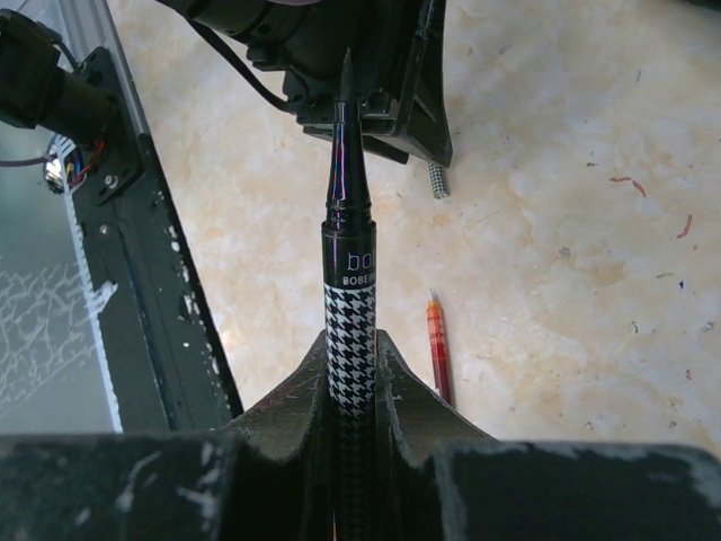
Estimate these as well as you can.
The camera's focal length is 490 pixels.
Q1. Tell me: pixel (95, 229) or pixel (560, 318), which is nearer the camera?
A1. pixel (560, 318)

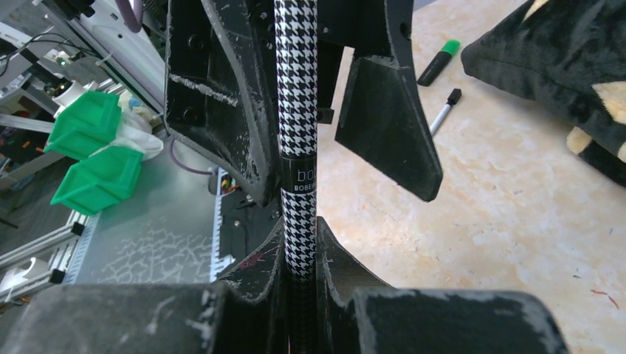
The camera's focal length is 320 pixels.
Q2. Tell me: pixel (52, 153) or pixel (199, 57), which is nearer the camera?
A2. pixel (199, 57)

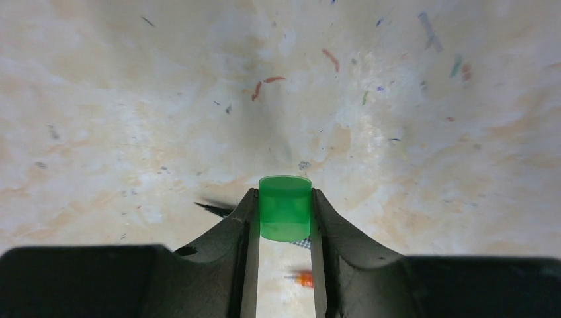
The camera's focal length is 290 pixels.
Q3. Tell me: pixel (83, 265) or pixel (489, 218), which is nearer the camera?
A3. pixel (83, 265)

